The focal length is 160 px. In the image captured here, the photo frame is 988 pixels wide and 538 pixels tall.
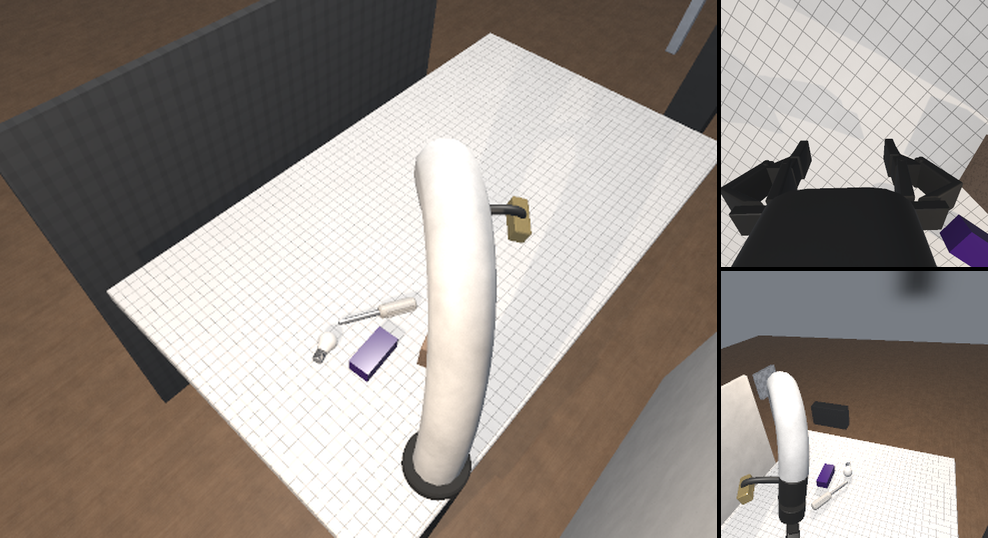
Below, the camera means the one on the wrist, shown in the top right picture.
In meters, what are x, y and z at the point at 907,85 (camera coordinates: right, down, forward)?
(0.056, -0.050, 0.161)

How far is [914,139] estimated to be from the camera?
0.174m

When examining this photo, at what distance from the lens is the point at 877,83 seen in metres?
0.164

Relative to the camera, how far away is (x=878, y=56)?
15.8cm

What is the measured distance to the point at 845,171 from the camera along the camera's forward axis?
7.59 inches

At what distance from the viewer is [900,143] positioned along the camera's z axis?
6.94 inches

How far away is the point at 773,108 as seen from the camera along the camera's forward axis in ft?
0.604

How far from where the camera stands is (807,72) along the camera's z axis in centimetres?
17.0

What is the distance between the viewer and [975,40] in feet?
0.474

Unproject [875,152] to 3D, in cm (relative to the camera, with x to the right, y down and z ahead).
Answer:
(2.5, 2.3, 18.3)

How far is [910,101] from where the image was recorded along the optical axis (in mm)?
164

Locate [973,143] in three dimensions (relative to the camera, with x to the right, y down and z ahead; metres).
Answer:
(0.131, 0.012, 0.167)
